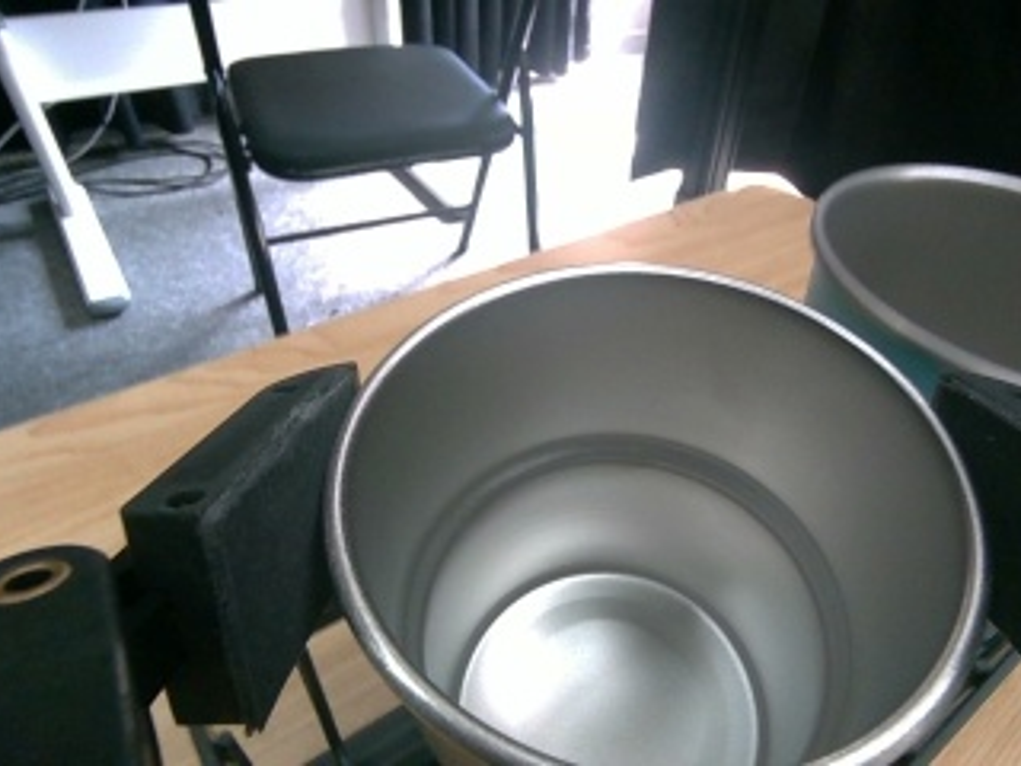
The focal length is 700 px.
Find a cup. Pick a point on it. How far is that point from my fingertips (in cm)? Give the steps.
Where the fingertips would meet: pixel (636, 429), depth ~ 11.4 cm
Cup: pixel (649, 528), depth ~ 12.7 cm
Ahead = object depth - fingertip depth = 12.7 - 11.4 = 1.3 cm
Right of the fingertips ~ 0.4 cm
Down from the fingertips ~ 1.9 cm
Total distance = sqrt(ahead**2 + right**2 + down**2) = sqrt(1.3**2 + 0.4**2 + 1.9**2) = 2.3 cm
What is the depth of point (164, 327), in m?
1.262
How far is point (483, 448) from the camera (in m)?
0.104
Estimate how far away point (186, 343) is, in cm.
123.4
